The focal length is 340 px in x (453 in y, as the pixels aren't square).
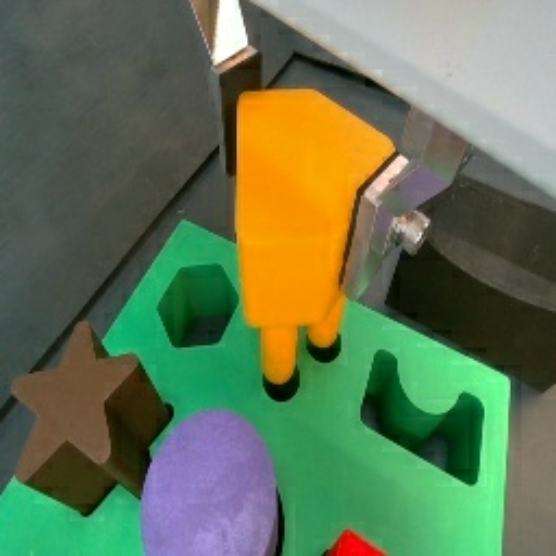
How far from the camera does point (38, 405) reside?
14.0 cm

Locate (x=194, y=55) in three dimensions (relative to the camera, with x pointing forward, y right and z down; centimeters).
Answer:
(35.2, -8.0, -17.6)

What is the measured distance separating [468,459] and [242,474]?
13.7cm

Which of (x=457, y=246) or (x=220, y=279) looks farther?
(x=457, y=246)

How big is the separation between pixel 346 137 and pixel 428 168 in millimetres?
49

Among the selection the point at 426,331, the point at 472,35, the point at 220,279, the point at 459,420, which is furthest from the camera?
the point at 426,331

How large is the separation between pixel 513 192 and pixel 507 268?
0.283 ft

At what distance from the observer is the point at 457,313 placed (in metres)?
0.244

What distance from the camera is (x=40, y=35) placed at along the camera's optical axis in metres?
0.268

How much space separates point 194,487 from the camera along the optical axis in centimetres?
12.3

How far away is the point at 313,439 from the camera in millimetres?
181

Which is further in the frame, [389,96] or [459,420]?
[389,96]

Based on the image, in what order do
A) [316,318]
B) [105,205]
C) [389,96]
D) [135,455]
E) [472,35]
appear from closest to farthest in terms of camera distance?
[472,35]
[316,318]
[135,455]
[105,205]
[389,96]

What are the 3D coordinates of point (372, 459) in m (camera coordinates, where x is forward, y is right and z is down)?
(0.176, 0.052, 0.070)

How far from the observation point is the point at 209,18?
0.133m

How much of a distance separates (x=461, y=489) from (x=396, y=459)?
32mm

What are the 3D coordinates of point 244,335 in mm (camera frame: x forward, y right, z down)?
(211, -17, 26)

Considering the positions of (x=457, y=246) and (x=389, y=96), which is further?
(x=389, y=96)

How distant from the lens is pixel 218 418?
5.31 inches

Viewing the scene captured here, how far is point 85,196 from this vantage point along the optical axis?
0.924 feet

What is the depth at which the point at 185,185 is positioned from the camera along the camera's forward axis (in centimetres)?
34.8

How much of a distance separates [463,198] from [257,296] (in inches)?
9.64

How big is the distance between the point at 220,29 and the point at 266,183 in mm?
54
